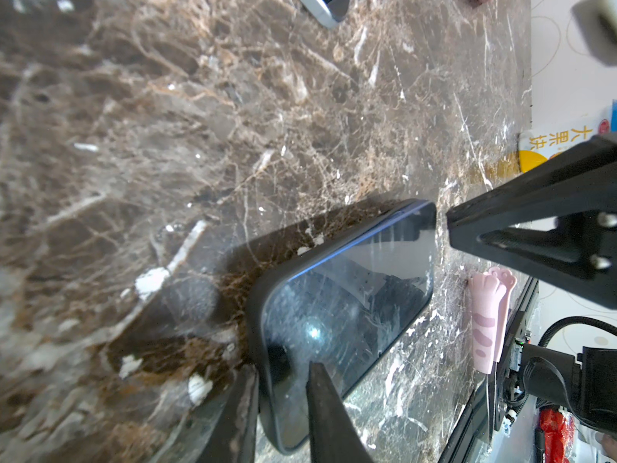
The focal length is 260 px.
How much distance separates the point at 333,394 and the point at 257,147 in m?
0.083

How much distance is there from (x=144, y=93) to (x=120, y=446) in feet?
0.315

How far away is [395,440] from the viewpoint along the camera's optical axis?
18.6 centimetres

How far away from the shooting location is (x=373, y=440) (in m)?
0.165

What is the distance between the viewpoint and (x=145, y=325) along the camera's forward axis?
0.240 feet

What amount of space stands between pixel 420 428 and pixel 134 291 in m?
0.238

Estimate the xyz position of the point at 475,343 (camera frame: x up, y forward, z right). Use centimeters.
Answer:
(-10.9, 28.7, 17.0)

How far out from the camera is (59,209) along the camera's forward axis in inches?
2.31

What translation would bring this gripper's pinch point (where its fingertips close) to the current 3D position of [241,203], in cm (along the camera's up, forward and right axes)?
(6.1, 0.2, -1.5)

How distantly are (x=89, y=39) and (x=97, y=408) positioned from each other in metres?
0.092

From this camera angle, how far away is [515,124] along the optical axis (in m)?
0.420

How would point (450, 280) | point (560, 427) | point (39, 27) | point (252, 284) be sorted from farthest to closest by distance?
point (560, 427), point (450, 280), point (252, 284), point (39, 27)

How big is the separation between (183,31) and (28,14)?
0.038 m

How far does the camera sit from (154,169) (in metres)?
0.074

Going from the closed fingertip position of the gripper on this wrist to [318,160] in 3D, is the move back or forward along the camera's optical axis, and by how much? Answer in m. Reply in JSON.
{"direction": "forward", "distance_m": 0.031}

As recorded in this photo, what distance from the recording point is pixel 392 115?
0.171 meters

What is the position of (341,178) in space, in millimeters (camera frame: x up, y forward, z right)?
(26, 137, 16)

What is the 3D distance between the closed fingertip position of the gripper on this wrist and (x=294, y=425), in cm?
2.1

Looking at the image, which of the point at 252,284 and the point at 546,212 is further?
the point at 546,212

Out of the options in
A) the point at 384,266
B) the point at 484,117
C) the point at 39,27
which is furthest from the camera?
the point at 484,117

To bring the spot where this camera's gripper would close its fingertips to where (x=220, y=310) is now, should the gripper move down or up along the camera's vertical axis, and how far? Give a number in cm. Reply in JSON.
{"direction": "up", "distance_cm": 2.4}

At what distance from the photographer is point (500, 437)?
0.388 m

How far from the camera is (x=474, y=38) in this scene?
0.279m

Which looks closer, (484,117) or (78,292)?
(78,292)

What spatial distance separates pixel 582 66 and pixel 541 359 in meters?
0.481

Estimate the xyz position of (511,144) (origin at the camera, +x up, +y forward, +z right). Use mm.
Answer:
(118, 408, 290)

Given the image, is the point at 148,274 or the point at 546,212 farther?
the point at 546,212
